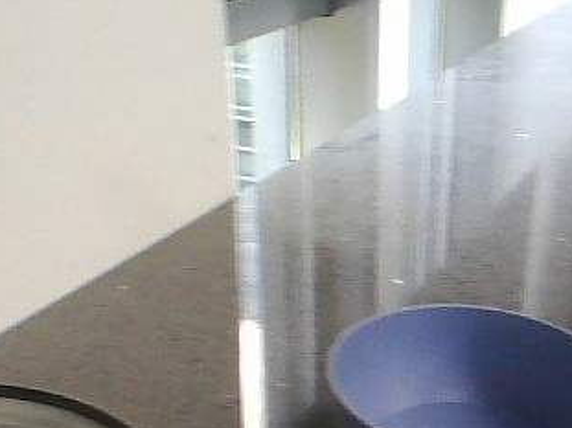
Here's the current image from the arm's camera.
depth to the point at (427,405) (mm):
523
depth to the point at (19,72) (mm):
591
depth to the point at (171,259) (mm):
729
